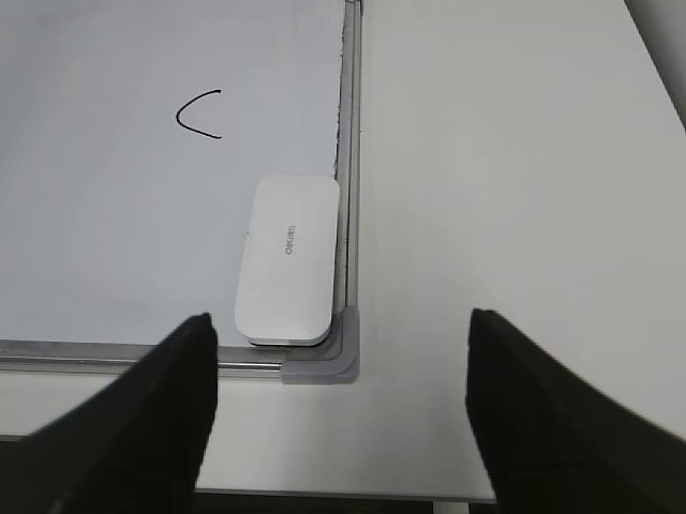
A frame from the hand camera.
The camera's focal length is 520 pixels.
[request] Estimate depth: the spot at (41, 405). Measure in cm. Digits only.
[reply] 33
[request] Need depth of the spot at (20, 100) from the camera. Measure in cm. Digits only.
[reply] 48
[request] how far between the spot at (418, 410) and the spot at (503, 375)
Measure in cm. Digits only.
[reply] 24
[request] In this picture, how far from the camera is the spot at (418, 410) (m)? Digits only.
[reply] 0.32
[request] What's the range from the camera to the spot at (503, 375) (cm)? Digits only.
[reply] 10
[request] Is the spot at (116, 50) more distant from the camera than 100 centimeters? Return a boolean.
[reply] false
